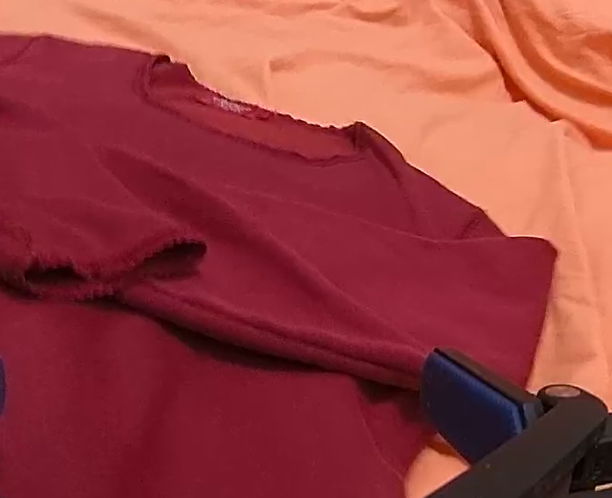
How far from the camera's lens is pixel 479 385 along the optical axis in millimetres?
115

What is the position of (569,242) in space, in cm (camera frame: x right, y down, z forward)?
(17.1, -0.1, 39.8)

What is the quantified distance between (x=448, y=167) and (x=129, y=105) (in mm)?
237

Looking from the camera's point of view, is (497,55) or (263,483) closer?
(263,483)

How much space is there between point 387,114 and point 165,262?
0.320m

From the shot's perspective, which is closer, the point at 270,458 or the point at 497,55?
the point at 270,458

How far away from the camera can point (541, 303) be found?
1.117ft

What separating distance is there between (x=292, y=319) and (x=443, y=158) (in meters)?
0.268

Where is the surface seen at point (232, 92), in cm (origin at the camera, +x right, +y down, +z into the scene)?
(-5.7, -12.3, 50.1)

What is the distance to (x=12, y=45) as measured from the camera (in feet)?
1.540

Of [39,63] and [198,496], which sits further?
[39,63]

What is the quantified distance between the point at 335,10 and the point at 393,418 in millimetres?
659

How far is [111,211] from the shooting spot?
276 mm

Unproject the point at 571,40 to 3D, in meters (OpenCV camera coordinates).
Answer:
(0.333, -0.245, 0.725)

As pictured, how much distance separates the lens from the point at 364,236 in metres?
0.349

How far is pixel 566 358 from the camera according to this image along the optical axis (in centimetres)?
30.5

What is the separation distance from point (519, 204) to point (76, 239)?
0.322 m

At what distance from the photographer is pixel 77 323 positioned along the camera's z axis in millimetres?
229

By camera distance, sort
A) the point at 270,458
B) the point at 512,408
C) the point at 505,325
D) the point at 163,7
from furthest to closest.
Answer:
the point at 163,7 → the point at 505,325 → the point at 270,458 → the point at 512,408

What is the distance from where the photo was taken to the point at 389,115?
21.16 inches

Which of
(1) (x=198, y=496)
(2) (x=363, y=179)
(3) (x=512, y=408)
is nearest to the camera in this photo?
(3) (x=512, y=408)

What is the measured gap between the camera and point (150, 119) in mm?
400

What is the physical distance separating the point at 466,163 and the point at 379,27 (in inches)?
13.67
